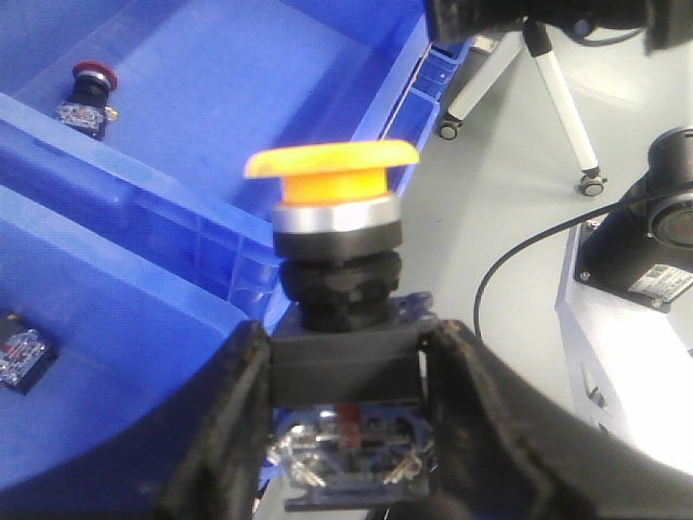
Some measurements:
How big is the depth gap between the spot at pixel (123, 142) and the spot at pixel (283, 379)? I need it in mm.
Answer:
380
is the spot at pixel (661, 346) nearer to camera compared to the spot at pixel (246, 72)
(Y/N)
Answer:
Y
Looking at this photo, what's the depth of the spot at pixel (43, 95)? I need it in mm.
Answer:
494
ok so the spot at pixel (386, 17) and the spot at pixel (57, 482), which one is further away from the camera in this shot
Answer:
spot at pixel (386, 17)
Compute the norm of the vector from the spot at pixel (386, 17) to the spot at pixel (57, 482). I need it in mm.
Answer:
636
